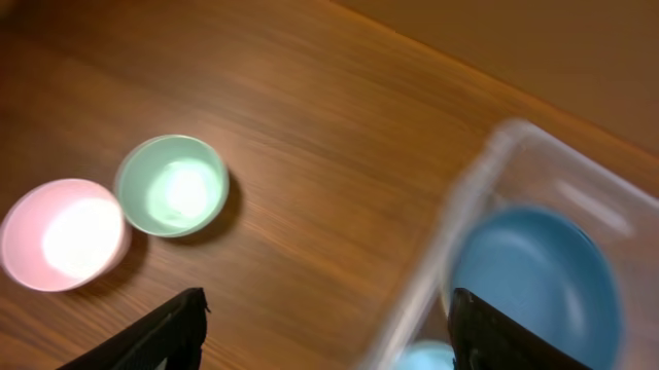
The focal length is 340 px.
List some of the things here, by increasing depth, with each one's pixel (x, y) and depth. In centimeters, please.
- pink cup: [61, 234]; 38.8 cm
- blue bowl: [533, 265]; 41.2 cm
- green cup: [170, 185]; 42.0 cm
- clear plastic bin: [521, 163]; 48.0 cm

